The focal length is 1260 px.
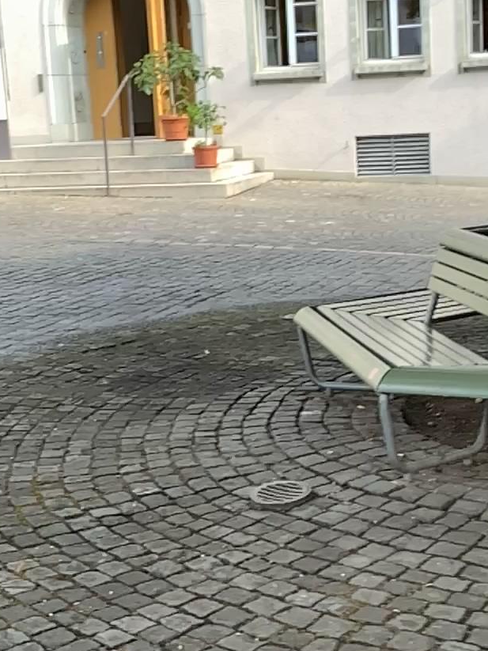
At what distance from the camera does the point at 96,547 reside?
370 centimetres

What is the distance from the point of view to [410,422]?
187 inches

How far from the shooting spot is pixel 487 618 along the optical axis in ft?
10.0

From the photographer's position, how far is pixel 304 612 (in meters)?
3.17

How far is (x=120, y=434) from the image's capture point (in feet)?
16.0
